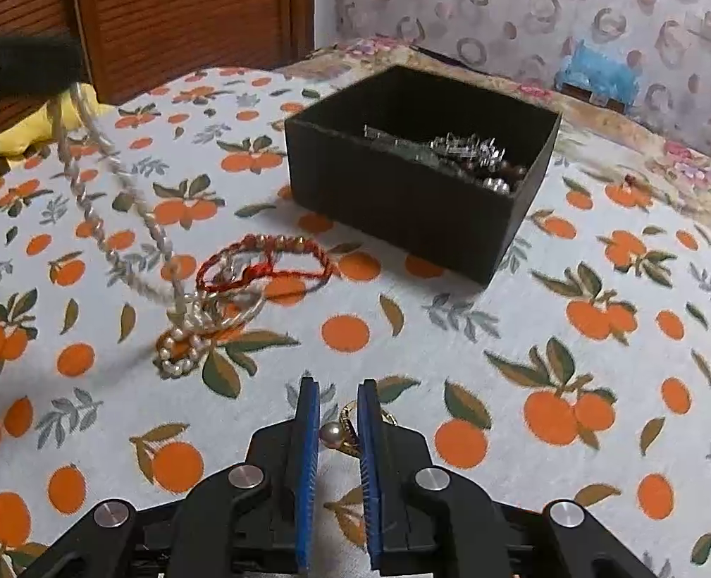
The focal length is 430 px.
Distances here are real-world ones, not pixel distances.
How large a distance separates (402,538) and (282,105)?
14.62 inches

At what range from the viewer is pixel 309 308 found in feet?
0.672

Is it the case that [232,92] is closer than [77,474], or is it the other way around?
[77,474]

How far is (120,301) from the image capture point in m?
0.203

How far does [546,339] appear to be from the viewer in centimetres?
19.4

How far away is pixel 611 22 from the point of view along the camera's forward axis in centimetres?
142.1

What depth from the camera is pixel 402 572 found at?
68mm

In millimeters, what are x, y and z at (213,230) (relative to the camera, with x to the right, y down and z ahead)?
(-83, -34, 242)

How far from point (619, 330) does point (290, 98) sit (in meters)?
0.334

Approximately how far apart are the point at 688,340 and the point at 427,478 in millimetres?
210

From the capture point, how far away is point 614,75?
1516 millimetres

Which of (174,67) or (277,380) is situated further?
(174,67)

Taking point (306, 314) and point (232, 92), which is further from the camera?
point (232, 92)

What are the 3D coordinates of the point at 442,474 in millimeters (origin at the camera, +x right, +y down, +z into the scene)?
(18, 37, 80)

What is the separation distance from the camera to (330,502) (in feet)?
0.468

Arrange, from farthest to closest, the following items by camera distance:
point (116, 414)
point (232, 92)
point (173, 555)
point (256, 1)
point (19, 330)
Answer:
1. point (256, 1)
2. point (232, 92)
3. point (19, 330)
4. point (116, 414)
5. point (173, 555)

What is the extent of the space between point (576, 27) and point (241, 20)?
4.858 feet

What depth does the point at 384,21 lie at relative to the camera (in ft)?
6.404

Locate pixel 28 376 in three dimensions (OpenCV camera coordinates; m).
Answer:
(-0.160, 0.044, 0.166)

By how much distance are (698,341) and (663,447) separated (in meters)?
0.081

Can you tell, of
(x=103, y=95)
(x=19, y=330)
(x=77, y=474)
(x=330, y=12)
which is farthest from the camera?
(x=330, y=12)

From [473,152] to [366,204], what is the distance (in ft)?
0.318

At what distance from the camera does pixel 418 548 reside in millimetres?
67
